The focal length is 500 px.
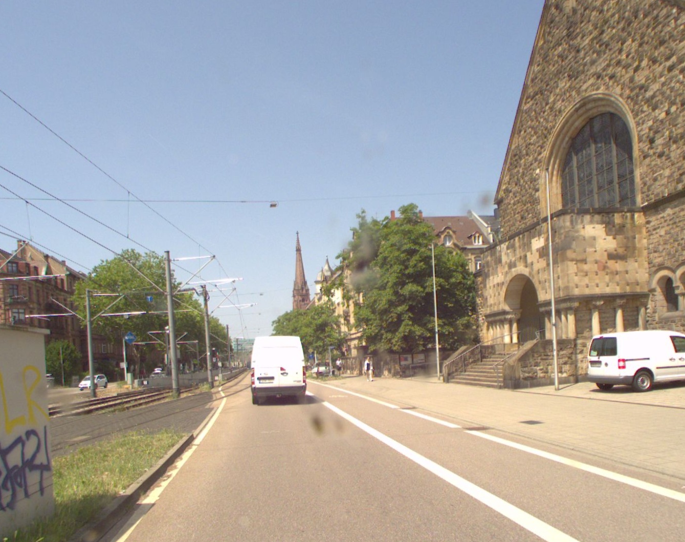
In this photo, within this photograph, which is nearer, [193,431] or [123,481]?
[123,481]

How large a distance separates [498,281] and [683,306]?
8.23 metres

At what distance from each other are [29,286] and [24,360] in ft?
255

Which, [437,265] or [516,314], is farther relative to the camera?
[437,265]

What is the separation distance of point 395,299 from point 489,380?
1328 centimetres

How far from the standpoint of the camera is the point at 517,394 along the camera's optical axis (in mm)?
16208

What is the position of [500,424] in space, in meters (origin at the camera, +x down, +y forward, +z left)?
(3.30, 10.47, -3.44)

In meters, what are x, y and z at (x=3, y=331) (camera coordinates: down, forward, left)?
(0.50, 4.08, 2.85)

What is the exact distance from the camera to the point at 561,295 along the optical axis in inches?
800

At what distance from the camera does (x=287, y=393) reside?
17082mm

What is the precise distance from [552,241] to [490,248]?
8475 millimetres

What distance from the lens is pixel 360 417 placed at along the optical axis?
41.6 ft

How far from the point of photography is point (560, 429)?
941 cm

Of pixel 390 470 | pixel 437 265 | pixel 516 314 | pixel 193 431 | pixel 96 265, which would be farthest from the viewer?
pixel 96 265

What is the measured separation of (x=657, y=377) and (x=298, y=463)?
12.7 m

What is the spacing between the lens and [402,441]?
873 cm

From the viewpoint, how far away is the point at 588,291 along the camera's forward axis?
20041 mm

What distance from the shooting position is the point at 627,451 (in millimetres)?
7266

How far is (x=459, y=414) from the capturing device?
1250 centimetres

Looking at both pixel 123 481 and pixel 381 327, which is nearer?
pixel 123 481

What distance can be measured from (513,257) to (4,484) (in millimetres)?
23230

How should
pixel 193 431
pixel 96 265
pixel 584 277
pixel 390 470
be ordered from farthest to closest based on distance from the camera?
pixel 96 265, pixel 584 277, pixel 193 431, pixel 390 470

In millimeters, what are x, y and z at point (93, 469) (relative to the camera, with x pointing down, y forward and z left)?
(2593, 6199, 3340)
